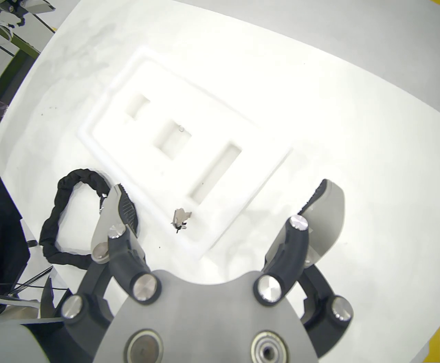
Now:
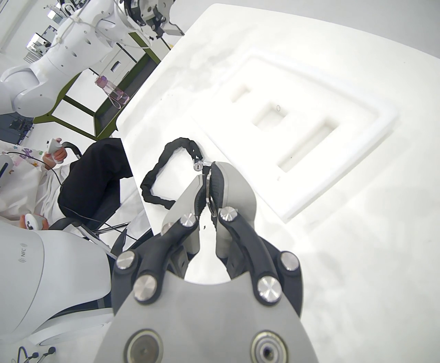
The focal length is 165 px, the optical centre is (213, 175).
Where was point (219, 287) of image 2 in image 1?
on the gripper
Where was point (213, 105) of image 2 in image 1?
[106, 125]
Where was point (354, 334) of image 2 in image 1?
hidden
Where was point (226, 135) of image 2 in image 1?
[129, 165]
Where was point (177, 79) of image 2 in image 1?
[57, 86]
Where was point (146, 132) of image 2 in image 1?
[31, 163]
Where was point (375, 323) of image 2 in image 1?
hidden
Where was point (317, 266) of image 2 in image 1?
hidden
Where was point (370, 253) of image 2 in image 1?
hidden
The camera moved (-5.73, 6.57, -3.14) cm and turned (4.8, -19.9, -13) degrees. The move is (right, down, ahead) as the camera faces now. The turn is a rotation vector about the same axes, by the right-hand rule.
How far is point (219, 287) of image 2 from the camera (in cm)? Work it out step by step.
Same point in image 1: it moves with the camera, so can't triangulate
Depth ≈ 6.0 cm
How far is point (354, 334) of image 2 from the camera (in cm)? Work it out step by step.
Same point in image 1: hidden, so can't triangulate
Depth ≈ 17.5 cm
